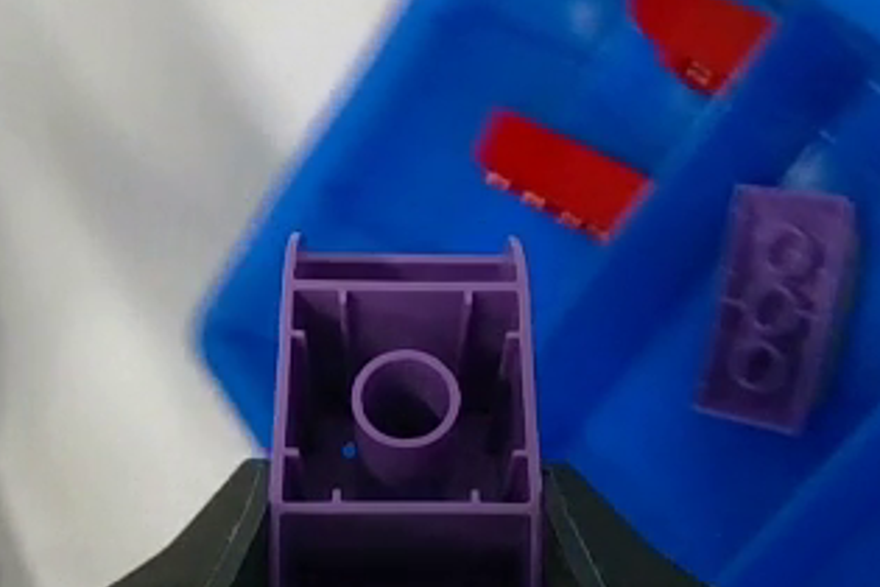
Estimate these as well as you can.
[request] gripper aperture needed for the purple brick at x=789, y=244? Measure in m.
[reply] 0.032 m
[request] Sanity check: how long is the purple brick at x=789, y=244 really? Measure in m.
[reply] 0.064 m
